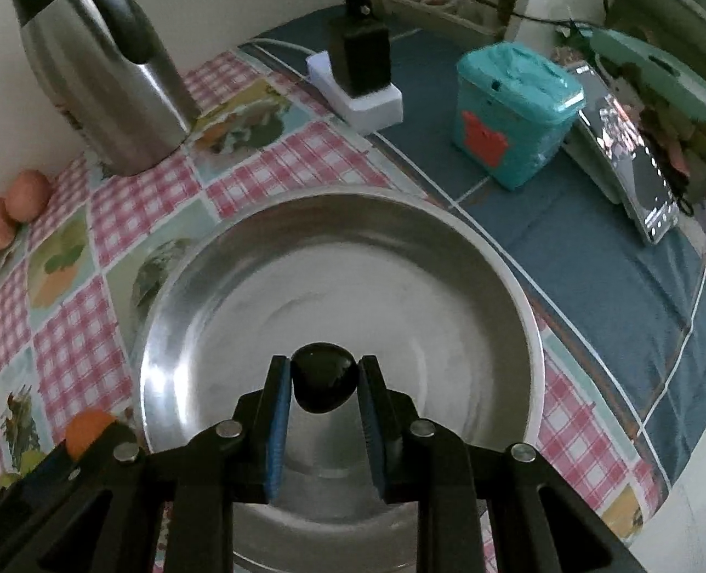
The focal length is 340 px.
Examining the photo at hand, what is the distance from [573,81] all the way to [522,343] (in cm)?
18.5

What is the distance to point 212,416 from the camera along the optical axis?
19.1 cm

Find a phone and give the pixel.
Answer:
(635, 166)

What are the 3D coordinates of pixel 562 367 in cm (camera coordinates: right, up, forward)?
(13.5, -5.1, 18.1)

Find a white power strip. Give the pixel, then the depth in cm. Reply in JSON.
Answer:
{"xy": [376, 109], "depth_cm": 25.2}

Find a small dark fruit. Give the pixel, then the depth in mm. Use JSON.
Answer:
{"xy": [323, 384], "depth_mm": 115}

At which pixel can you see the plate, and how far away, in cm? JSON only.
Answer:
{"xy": [234, 254], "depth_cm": 21.5}

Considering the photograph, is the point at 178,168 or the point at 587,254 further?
the point at 178,168

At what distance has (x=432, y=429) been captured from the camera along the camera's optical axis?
7.8cm

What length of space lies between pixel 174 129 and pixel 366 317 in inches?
10.75

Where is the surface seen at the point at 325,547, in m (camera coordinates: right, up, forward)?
(-0.011, -0.145, 0.146)

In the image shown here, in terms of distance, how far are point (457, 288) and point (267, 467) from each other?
0.533 feet

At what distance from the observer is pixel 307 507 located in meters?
0.17

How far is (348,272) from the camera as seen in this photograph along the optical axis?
22.1cm

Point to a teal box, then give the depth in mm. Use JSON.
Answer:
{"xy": [514, 112], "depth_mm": 172}

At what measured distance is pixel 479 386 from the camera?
0.597 feet

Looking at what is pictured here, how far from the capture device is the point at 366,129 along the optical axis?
0.876 ft

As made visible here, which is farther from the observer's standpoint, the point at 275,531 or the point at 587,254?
the point at 587,254

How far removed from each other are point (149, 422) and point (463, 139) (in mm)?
299

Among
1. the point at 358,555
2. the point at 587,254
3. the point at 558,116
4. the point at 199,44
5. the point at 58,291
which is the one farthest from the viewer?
the point at 199,44

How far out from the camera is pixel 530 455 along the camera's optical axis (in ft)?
0.22

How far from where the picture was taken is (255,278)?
8.77 inches
